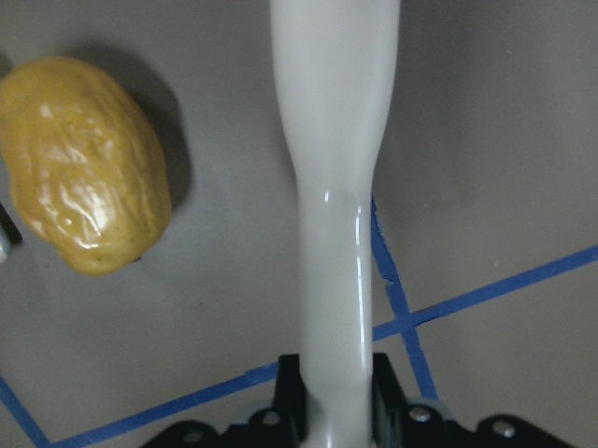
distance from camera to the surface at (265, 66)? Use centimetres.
20.8cm or so.
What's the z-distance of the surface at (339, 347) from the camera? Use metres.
0.143m from the camera.
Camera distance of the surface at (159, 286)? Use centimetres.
Its depth is about 23.9cm.
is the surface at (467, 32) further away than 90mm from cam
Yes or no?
yes
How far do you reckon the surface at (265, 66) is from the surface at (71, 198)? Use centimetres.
About 10.5cm, straight-line.
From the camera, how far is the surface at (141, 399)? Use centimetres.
Roughly 26.1cm from the viewpoint.
